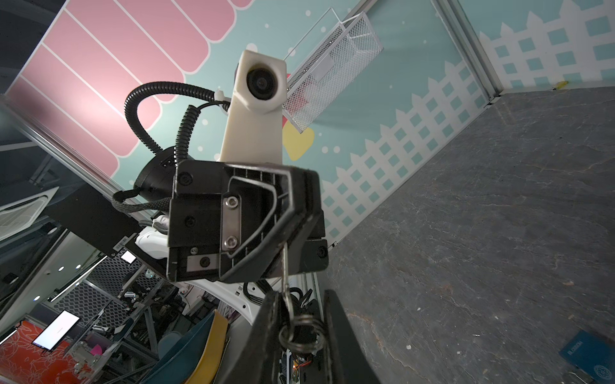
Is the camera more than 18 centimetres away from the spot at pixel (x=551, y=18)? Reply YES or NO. YES
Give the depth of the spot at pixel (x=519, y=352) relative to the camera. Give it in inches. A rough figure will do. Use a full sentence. The spot at pixel (x=519, y=352) lies at roughly 10 inches from the camera.
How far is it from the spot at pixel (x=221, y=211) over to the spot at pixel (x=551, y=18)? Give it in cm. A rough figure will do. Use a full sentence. A string stretched from the spot at pixel (x=221, y=211) to the spot at pixel (x=551, y=18) would measure 71 centimetres.
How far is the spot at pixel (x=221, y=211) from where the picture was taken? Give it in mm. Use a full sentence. The distance from the camera to the spot at pixel (x=221, y=211) is 127 millimetres.
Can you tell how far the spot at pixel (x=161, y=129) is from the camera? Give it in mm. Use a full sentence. The camera sees the spot at pixel (x=161, y=129) at a depth of 625 millimetres.
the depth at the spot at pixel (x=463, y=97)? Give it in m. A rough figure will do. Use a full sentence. The spot at pixel (x=463, y=97) sits 0.66 metres from the camera.
